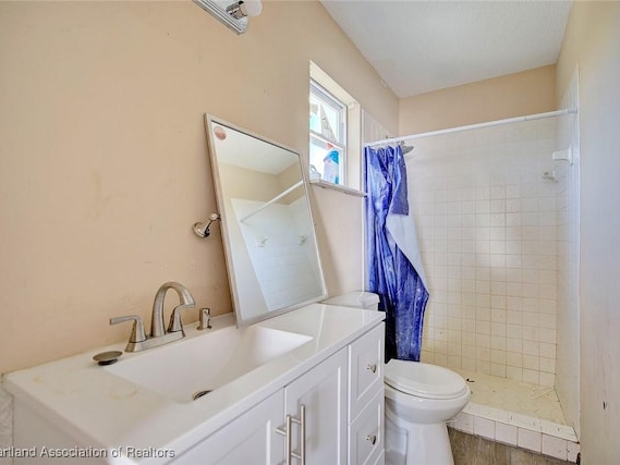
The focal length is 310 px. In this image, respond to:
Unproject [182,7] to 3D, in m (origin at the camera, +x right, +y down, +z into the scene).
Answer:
(-0.43, -0.76, 1.07)

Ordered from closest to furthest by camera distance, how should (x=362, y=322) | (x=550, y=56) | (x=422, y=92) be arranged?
(x=362, y=322), (x=550, y=56), (x=422, y=92)

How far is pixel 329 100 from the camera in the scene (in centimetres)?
214

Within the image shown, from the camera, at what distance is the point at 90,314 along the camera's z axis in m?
0.85

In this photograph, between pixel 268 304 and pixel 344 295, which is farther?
pixel 344 295

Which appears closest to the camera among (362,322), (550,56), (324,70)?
(362,322)

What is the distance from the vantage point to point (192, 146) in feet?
3.60

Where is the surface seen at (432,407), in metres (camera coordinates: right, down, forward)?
(0.57, 0.82, 1.43)

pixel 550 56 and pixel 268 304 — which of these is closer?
pixel 268 304

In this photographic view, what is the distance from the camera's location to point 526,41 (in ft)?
6.87

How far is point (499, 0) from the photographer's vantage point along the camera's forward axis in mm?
1731

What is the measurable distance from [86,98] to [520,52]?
2719mm

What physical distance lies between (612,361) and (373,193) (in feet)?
5.20

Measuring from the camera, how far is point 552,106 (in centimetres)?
236

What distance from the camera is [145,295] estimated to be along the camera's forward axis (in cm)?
96

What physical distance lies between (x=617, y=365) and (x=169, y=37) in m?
1.75

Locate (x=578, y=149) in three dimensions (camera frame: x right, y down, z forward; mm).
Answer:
(1364, -421, 1517)

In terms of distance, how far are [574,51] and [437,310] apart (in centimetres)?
196

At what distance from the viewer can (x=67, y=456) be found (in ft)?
1.79

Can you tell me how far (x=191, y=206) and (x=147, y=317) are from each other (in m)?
0.38

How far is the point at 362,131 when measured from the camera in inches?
89.7

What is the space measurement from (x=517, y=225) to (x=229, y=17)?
7.68 ft

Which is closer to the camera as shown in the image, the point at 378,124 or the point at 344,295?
the point at 344,295
